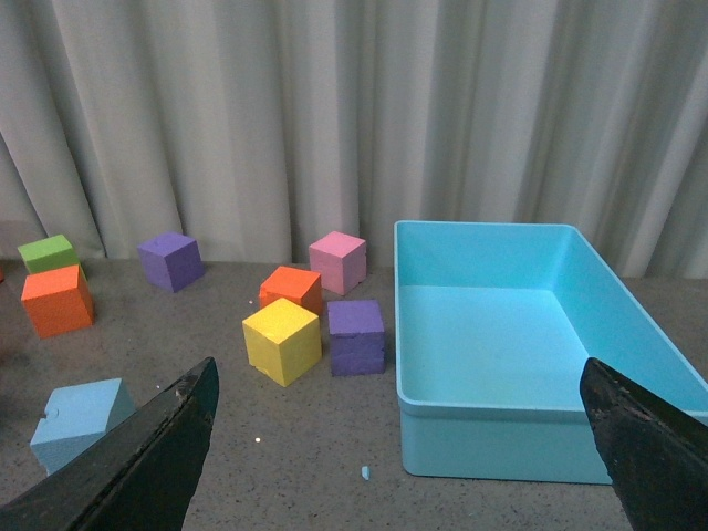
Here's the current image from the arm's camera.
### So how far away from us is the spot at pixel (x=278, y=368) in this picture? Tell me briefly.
Around 46.4 cm.

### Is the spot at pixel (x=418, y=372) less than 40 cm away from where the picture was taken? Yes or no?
no

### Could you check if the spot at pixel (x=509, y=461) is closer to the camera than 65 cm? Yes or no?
yes

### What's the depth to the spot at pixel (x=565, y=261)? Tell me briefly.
The camera is 59.7 cm from the spot at pixel (x=565, y=261).

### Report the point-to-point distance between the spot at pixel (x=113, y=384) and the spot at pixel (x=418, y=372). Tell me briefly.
Best guess: 30.6 cm.

